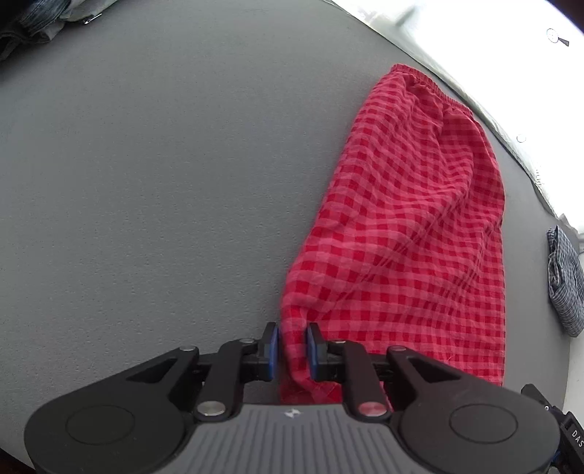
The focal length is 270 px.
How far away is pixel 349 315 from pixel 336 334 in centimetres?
1.5

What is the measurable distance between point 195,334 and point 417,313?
0.161m

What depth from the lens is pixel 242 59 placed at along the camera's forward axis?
0.216 meters

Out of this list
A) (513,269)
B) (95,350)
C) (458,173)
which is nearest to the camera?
(95,350)

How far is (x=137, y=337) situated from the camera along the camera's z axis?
14.2 centimetres

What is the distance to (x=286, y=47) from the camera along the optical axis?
0.243 meters

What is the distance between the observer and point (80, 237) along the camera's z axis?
0.138 metres

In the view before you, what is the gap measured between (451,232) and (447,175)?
0.065 meters

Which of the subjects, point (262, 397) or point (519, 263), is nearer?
point (262, 397)

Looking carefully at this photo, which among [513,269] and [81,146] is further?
[513,269]

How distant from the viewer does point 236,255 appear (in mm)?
176

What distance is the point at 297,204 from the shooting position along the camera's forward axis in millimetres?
201

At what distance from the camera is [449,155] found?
26.4 centimetres

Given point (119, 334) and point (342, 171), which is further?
point (342, 171)

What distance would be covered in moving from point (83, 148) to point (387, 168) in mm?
253

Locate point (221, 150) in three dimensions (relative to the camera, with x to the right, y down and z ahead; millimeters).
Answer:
(-53, -87, 187)

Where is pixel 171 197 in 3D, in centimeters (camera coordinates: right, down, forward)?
(-8.1, -4.6, 16.6)

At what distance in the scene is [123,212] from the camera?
15.2 cm

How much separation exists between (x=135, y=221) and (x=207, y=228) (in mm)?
50

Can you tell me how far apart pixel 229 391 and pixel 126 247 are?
12.9 cm

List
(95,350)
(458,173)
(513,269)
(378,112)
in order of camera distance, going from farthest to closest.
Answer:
(513,269), (458,173), (378,112), (95,350)

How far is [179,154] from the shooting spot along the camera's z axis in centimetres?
17.4

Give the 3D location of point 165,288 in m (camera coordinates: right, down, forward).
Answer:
(-0.077, 0.014, 0.155)
